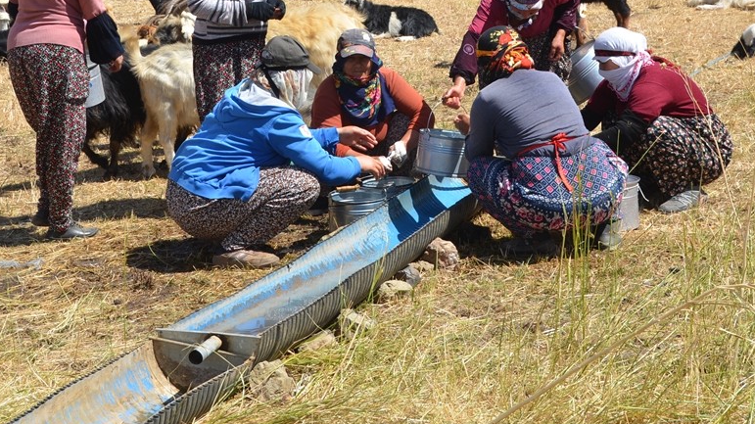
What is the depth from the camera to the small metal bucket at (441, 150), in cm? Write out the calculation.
Edge pixels: (415, 163), (468, 163)
Physical span parallel to the image plane: about 27.2 cm
Apparent span = 468 - 415 = 53 px
Focal length: about 1050 px
Depth = focal length * physical span / apparent span = 1050 * 27.2 / 53 = 538.9 cm
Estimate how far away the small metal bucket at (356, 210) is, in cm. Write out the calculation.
Edge pixels: (328, 214), (386, 193)
Physical span parallel to the image plane: about 31.0 cm
Apparent span = sqrt((386 - 328)^2 + (214 - 193)^2) = 62 px
Depth = focal length * physical span / apparent span = 1050 * 31.0 / 62 = 525.0 cm
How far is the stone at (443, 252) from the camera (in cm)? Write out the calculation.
Edge pixels: (421, 257), (460, 257)
Physical span parallel to the image plane: about 18.8 cm
Apparent span = 460 - 421 = 39 px
Depth = focal length * physical span / apparent span = 1050 * 18.8 / 39 = 506.2 cm
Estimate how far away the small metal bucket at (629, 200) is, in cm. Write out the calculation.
Edge pixels: (629, 175), (629, 231)
Physical span parallel to the image plane: about 27.9 cm
Apparent span = 231 - 175 = 56 px
Depth = focal length * physical span / apparent span = 1050 * 27.9 / 56 = 523.1 cm
